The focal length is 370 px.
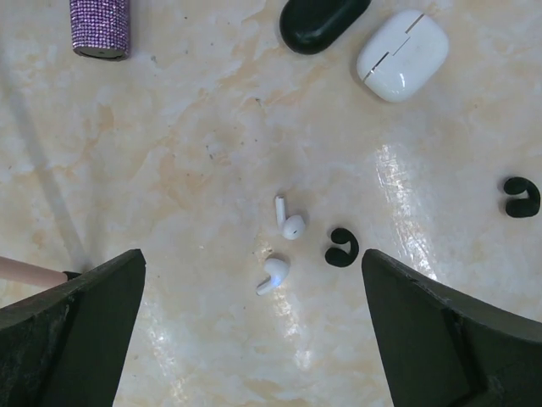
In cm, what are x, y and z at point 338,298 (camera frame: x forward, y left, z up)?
(26.6, -4.9, -6.9)

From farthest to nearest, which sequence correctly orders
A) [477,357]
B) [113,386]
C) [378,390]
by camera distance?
[378,390]
[113,386]
[477,357]

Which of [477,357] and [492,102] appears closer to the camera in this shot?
[477,357]

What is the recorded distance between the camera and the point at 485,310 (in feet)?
0.289

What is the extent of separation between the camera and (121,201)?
279mm

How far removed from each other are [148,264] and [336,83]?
19.3 centimetres

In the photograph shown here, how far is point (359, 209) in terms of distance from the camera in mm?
260

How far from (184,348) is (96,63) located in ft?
0.748

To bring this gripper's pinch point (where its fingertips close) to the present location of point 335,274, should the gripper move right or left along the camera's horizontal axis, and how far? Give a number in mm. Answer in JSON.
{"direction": "right", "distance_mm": 54}

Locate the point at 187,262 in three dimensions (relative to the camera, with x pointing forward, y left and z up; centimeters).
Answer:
(27.7, 6.4, -4.5)

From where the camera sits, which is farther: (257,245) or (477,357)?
(257,245)

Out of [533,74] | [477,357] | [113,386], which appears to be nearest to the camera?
[477,357]

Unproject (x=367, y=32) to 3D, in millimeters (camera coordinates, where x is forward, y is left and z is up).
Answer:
(250, -65, 116)

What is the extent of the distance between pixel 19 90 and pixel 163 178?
5.39 inches

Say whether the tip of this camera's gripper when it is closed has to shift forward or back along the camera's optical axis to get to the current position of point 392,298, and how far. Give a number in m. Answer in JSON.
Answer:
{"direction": "back", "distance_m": 0.032}

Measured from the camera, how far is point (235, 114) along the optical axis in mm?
265

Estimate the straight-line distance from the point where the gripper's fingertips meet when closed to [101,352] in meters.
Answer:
0.065

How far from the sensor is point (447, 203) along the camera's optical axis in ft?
0.830

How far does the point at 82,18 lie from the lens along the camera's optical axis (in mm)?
236

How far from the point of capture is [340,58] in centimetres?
25.4

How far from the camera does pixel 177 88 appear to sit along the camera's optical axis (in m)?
0.268

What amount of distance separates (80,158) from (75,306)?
223 millimetres

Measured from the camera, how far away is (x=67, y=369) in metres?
0.087

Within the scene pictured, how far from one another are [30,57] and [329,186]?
251 millimetres

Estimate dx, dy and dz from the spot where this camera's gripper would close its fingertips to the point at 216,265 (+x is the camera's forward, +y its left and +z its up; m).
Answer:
(0.126, 0.034, -0.025)

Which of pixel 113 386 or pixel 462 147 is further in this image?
pixel 462 147

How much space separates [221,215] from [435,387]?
20.1 cm
